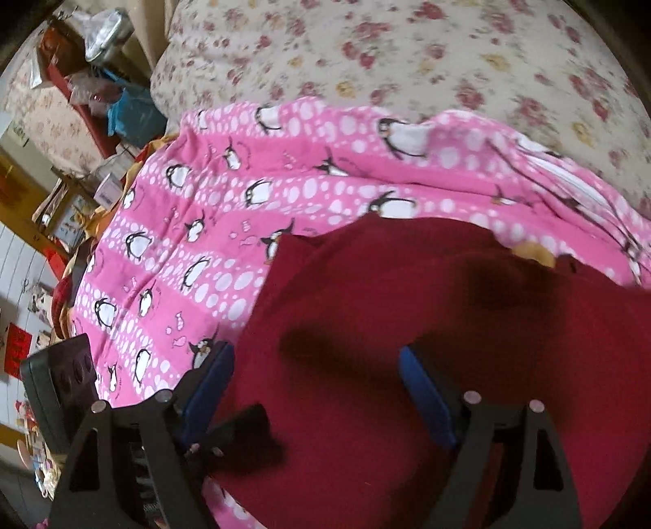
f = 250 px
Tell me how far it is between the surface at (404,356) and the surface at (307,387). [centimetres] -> In the real scene, the surface at (404,356) and the surface at (307,387) are separated by 5.7 cm, point to point.
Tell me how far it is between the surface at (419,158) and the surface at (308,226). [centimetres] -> In the real scene, the surface at (419,158) and the surface at (308,226) are separated by 13.4 cm, point to point.
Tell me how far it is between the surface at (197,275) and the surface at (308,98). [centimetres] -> In the real scene, the surface at (197,275) and the surface at (308,98) are separated by 24.9 cm, point to point.
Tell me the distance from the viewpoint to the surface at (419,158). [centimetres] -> Seen from the camera, the surface at (419,158) lies at a depth of 19.5 cm.
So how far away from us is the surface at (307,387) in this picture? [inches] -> The camera is separated from the surface at (307,387) by 5.2 in.
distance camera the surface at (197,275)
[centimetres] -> The z-distance from the camera to the surface at (197,275) is 27.7 cm.
